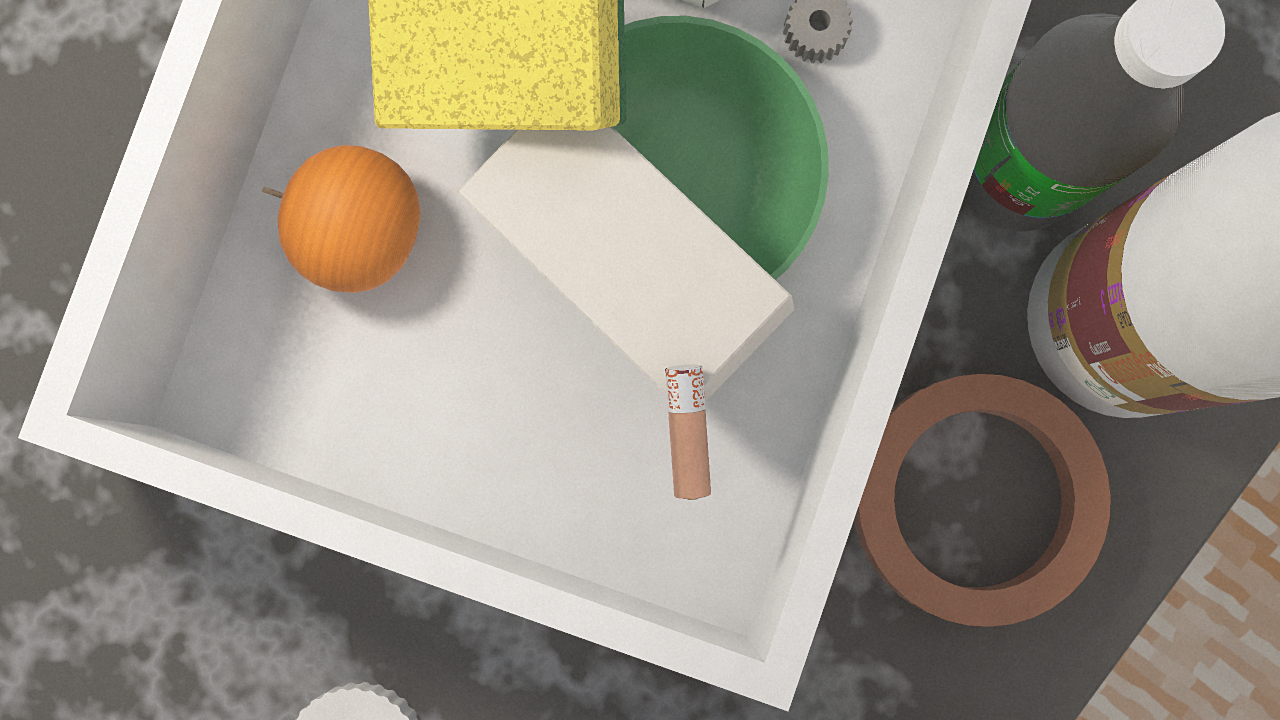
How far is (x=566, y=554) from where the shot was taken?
0.773 m

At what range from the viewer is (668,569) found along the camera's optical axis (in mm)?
772

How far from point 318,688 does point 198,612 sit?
6.2cm

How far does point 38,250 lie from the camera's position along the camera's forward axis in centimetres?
78.6

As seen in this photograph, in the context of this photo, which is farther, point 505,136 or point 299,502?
point 505,136

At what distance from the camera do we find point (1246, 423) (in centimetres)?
77.9

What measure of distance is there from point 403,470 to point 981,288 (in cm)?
26.4

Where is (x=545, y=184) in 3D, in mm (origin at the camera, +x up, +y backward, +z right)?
(69, -708, -37)

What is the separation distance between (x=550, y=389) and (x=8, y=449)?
237 mm

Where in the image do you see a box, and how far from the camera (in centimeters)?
(629,251), 70.1 centimeters

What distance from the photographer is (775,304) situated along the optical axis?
692 mm

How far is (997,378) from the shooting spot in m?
0.757

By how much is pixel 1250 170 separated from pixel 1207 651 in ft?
3.439

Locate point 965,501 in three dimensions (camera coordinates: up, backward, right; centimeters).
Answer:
(-6.1, -77.7, 14.1)

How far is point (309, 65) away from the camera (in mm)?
789

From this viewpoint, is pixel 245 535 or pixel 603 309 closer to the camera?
pixel 603 309

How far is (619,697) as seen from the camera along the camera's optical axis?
0.771 m

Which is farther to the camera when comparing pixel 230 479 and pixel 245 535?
pixel 245 535
